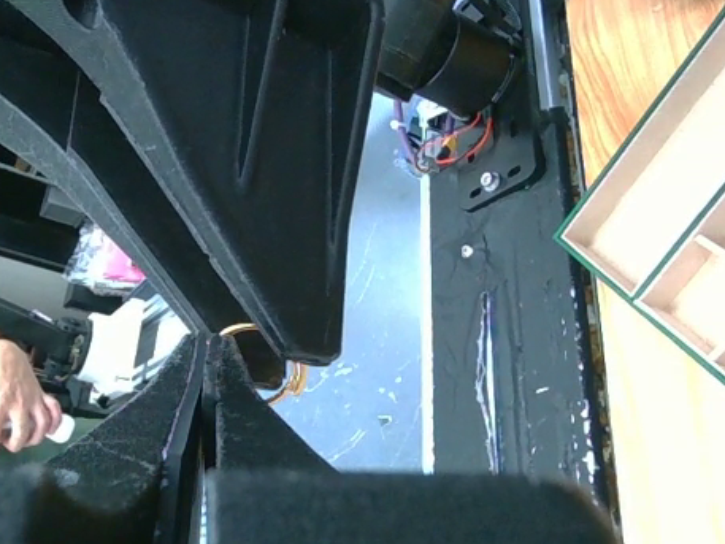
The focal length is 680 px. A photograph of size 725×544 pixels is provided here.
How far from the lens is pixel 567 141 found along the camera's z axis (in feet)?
1.544

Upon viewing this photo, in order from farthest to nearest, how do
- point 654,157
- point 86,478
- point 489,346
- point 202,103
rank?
point 489,346 → point 654,157 → point 202,103 → point 86,478

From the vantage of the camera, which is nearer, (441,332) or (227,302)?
(227,302)

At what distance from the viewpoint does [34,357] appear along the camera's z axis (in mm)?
1012

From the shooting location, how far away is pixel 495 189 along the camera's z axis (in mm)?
496

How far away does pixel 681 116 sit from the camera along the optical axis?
1.297 feet

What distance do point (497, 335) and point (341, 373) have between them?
17.2 cm

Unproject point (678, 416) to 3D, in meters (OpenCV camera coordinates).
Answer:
(0.147, 0.069, 0.358)

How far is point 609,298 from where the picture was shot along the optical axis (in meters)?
0.409

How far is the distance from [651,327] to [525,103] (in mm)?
186

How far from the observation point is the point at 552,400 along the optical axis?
417 mm

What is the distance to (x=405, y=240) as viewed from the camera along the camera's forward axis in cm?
57.6

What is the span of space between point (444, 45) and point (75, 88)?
0.362m

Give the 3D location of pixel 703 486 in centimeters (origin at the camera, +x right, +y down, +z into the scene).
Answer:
(15.0, 9.6, 34.0)

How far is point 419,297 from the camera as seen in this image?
537mm

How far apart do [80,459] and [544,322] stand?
390mm

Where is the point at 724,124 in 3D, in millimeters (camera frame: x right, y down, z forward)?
(178, -74, 376)

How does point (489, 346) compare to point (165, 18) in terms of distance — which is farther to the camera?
point (489, 346)

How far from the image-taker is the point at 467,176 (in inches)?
20.79

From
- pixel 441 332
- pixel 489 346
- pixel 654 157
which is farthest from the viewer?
pixel 441 332

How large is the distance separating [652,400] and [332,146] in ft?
0.923

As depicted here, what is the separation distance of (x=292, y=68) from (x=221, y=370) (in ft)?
0.237
